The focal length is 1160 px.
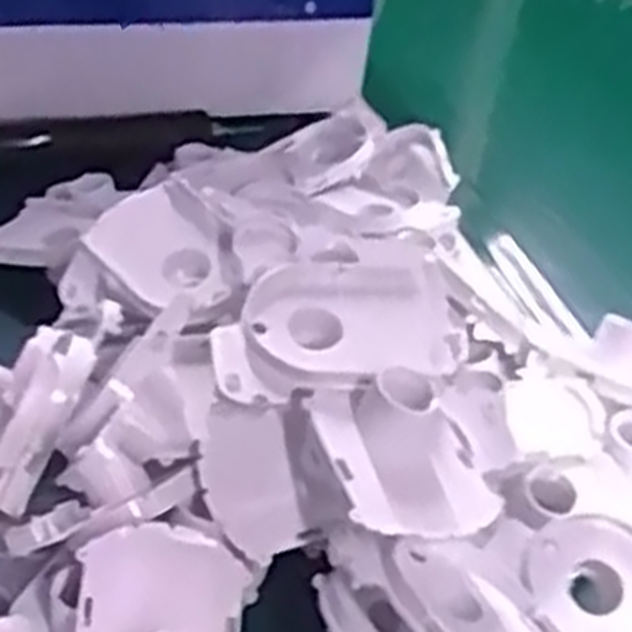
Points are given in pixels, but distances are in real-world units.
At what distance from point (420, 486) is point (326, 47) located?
1.385 feet

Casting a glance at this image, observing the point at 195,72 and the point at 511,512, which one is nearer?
the point at 511,512

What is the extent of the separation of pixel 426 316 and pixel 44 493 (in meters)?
0.184

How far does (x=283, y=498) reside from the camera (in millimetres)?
491

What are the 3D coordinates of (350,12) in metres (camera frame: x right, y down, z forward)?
(0.023, -0.207, 0.796)

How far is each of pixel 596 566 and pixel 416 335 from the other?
4.90 inches

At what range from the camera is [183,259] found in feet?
1.831

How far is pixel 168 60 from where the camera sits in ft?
2.512

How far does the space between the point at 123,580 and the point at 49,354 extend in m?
0.103

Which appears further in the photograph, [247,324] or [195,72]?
[195,72]

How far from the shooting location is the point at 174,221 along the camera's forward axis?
565 mm

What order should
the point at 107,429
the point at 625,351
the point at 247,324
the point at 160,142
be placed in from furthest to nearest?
the point at 160,142
the point at 625,351
the point at 247,324
the point at 107,429

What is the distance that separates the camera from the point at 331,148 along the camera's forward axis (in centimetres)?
78.3

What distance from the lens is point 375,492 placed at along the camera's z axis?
0.455m

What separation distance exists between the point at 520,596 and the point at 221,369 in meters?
0.158

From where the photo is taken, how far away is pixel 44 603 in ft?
1.549

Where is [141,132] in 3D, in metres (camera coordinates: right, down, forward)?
(-0.117, -0.123, 0.770)

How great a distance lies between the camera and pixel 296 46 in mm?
793

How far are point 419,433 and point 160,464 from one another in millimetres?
111

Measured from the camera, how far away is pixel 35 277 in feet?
2.154

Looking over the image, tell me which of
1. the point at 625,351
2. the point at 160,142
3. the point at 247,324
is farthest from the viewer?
the point at 160,142

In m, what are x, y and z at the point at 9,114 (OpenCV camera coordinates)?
(-0.203, -0.134, 0.755)

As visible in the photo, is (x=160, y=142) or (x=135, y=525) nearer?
(x=135, y=525)
